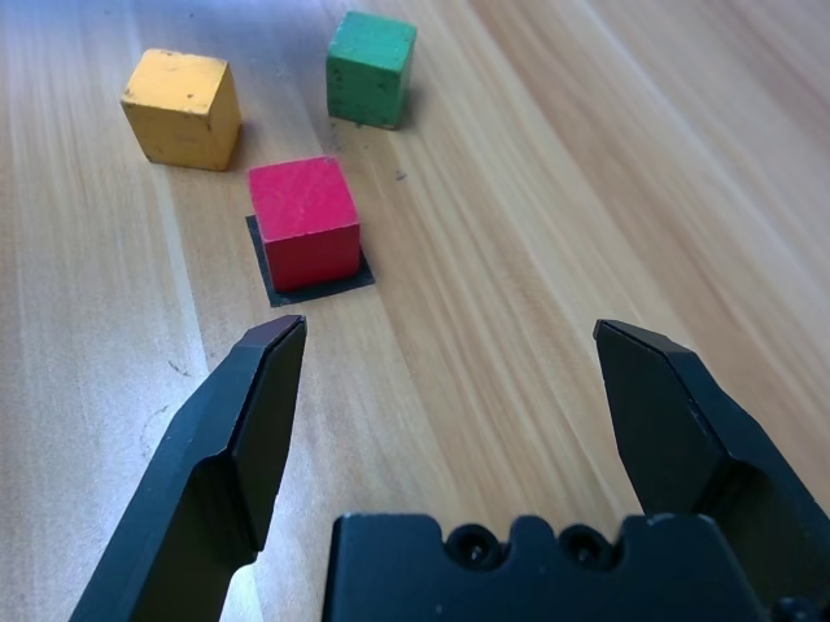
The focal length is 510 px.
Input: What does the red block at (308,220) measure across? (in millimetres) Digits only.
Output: 40
